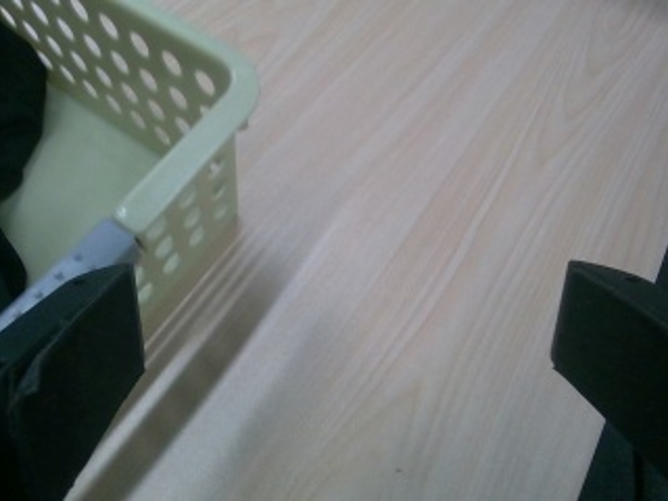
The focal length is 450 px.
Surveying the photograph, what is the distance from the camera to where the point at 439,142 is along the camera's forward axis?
0.245 m

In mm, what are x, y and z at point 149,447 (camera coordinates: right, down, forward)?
(-68, 73, 162)

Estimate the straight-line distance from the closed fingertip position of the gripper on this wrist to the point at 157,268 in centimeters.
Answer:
8.1

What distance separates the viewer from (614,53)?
29.7 cm

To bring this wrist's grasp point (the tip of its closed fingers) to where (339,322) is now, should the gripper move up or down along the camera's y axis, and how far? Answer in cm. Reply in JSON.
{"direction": "down", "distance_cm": 2.3}

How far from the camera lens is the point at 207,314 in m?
0.186

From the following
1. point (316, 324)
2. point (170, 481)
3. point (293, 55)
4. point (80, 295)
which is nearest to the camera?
point (80, 295)

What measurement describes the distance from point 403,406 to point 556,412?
0.065 m

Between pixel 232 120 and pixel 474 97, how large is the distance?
0.594 feet

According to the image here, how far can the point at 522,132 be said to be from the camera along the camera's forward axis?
0.257 metres

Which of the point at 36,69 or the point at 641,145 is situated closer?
the point at 36,69

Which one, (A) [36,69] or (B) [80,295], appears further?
(A) [36,69]

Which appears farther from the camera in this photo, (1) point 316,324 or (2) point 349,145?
(2) point 349,145

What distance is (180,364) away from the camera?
17.6cm

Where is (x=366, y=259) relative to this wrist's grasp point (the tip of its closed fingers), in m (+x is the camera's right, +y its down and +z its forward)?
(0.013, -0.003, 0.095)

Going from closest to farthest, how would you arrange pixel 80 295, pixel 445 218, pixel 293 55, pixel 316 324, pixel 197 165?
pixel 80 295
pixel 197 165
pixel 316 324
pixel 445 218
pixel 293 55

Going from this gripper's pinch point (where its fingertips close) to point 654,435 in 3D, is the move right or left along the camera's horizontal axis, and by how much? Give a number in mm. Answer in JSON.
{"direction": "right", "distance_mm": 48}

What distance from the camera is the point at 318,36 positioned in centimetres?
26.9

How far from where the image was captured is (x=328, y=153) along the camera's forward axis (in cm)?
23.1

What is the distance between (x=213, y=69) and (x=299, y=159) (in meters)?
0.088

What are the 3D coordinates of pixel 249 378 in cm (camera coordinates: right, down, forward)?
(-3.4, 5.1, 17.8)

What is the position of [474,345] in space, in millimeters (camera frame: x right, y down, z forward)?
(61, 41, 201)

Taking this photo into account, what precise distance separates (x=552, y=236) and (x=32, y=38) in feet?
0.862

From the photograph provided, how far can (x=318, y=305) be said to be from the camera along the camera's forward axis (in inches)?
7.71

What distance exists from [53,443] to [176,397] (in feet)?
0.381

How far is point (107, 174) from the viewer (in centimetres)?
20.5

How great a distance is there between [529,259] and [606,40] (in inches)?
7.07
